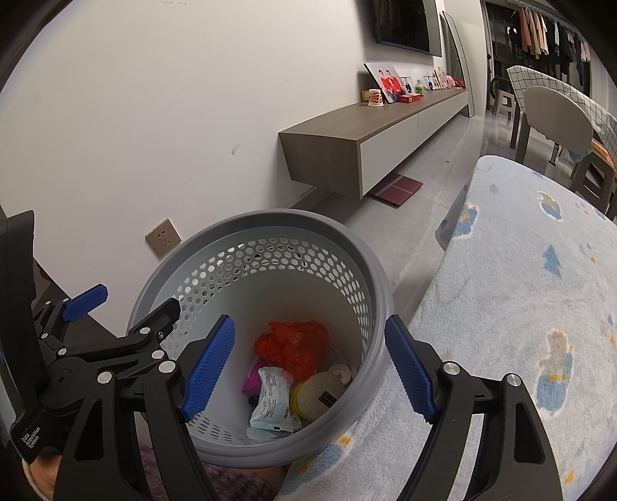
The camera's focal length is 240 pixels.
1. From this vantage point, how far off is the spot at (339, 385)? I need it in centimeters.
It's 31.9 centimeters away.
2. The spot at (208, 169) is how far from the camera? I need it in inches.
I'd say 24.5 inches.
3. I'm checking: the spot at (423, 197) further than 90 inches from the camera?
No
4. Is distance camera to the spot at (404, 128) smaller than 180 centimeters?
Yes
